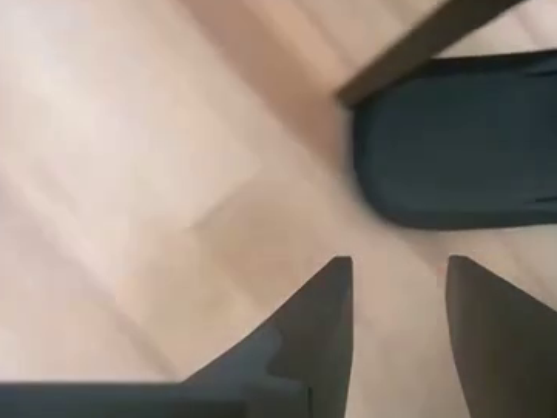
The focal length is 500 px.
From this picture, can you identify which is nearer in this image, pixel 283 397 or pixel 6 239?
pixel 283 397

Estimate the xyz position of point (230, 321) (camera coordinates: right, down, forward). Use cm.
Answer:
(-2.1, 5.3, 24.6)

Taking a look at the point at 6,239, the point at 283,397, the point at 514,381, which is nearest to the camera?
the point at 283,397

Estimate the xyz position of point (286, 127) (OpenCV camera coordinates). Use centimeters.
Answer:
(0.5, -4.1, 25.0)

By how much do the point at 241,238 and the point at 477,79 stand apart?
0.149 m

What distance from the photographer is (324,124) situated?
252 millimetres

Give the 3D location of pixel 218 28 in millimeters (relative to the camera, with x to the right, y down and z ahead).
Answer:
(-29, -89, 250)

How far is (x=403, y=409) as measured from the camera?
9.83 inches

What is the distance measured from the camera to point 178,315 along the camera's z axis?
24.4 centimetres

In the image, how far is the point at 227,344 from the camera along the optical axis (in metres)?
0.245

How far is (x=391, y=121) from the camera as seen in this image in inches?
9.82

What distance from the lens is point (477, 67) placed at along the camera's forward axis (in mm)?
253

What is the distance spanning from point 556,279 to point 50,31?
284 mm

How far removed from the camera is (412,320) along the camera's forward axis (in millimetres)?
251

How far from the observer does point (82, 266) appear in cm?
24.2

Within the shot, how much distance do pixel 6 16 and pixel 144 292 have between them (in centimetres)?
14.0

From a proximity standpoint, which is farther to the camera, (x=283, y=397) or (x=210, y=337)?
(x=210, y=337)

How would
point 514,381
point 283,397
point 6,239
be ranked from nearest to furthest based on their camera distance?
point 283,397, point 514,381, point 6,239

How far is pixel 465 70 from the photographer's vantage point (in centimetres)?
25.3

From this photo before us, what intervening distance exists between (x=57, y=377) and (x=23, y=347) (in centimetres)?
1.9

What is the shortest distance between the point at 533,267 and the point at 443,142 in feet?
0.281

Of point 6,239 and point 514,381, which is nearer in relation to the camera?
point 514,381
